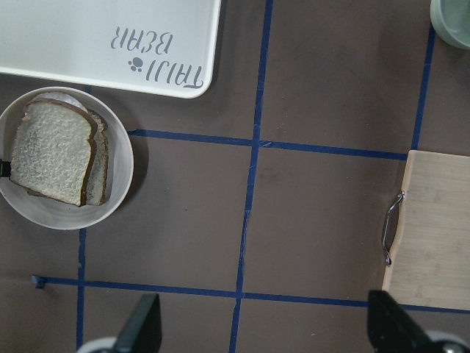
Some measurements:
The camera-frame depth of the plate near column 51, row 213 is 49.8 cm.
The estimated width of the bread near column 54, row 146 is 10.7 cm.
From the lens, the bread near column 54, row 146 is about 45.0 cm away.
